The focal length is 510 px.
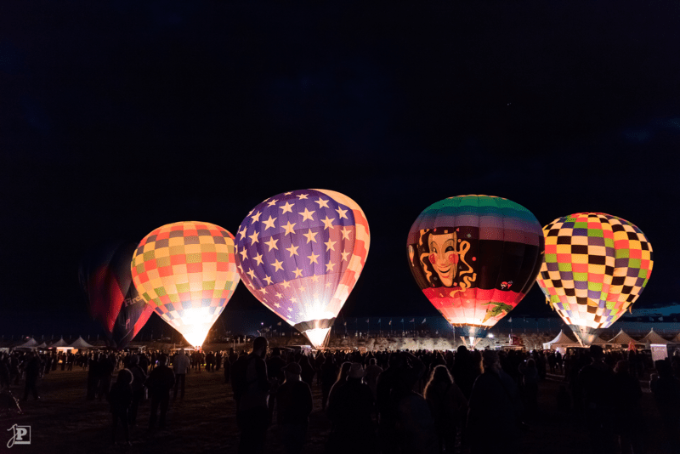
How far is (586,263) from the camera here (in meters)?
31.9

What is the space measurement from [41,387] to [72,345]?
5579 centimetres

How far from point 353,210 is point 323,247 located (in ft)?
11.5

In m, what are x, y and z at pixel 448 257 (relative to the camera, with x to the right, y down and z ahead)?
(5.57, 1.55, 26.05)

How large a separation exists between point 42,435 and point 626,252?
32939 millimetres

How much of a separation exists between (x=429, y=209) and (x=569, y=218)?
1151 centimetres

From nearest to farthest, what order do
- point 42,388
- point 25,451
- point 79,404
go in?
point 25,451, point 79,404, point 42,388

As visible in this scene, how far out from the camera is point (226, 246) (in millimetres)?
33344

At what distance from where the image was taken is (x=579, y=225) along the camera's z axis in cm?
3275

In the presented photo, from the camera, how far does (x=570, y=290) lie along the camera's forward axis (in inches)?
1277

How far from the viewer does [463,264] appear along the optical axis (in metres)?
25.6

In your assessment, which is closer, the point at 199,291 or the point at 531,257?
the point at 531,257

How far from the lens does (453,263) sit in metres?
25.9

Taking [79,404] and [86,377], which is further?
[86,377]

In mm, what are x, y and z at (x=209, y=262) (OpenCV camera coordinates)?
(-8226, 2224, 31938)

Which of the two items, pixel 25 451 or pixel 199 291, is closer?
pixel 25 451

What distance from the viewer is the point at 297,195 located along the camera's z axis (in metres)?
27.6

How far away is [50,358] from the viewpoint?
36.1 meters

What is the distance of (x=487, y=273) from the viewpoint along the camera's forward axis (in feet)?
83.5

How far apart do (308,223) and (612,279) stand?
20.2m

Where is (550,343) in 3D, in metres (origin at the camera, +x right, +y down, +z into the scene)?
(18.03, 10.01, 43.41)

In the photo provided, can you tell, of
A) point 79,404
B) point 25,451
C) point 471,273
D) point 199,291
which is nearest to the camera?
point 25,451

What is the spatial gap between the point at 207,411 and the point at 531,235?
63.5ft
